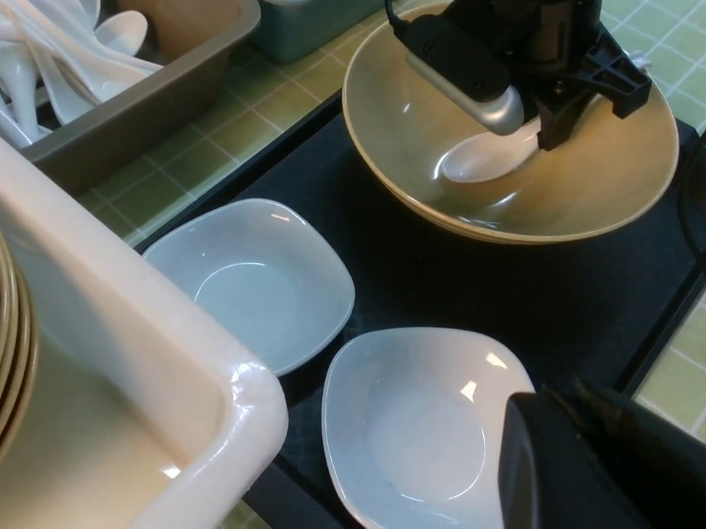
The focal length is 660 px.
- Compute the depth of the spot at (368,26) in camera coordinates. Measure in centimeters. Reply in plain English.
- Approximately 60.7 centimeters.
- The spot at (676,292) — depth (centimeters)? Reply in plain English.
- About 46.8 centimeters.
- What distance is the spot at (329,222) from the camera at (centimeters)? Reply in plain English.
- I'd say 47.7 centimeters.
